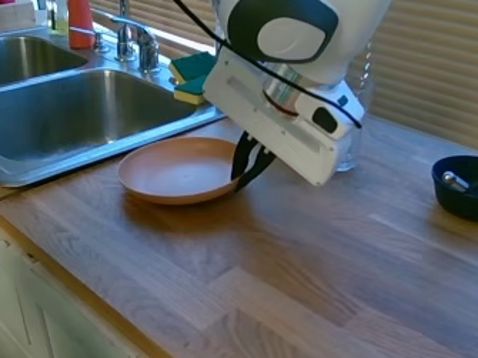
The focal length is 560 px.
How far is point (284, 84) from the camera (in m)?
0.61
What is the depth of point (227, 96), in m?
0.69
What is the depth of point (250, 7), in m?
0.50
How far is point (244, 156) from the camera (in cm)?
73.2
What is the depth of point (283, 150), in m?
0.69
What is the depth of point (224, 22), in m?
0.53
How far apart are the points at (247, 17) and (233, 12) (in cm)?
1.5
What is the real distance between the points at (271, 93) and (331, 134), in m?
0.08
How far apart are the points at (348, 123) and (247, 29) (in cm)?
17.2
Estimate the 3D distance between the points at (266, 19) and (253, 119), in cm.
19.4
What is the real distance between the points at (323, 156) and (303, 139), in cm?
3.2
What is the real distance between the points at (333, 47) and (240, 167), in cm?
22.6
